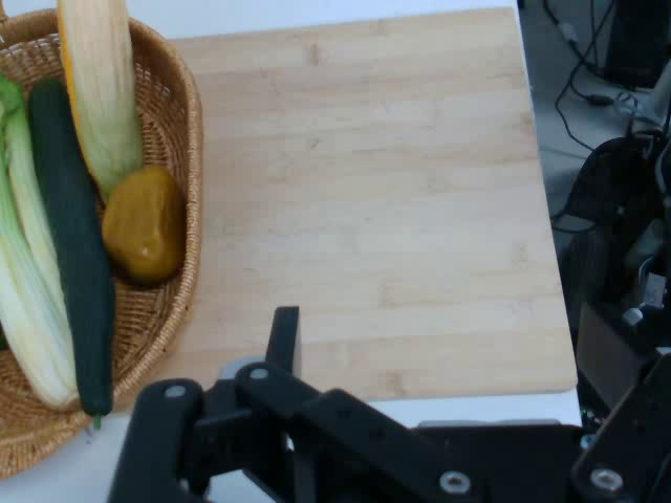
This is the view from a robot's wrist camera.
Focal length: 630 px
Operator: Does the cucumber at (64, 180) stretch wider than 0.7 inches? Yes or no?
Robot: yes
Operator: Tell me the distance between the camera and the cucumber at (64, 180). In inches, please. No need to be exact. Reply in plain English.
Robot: The depth is 20 inches.
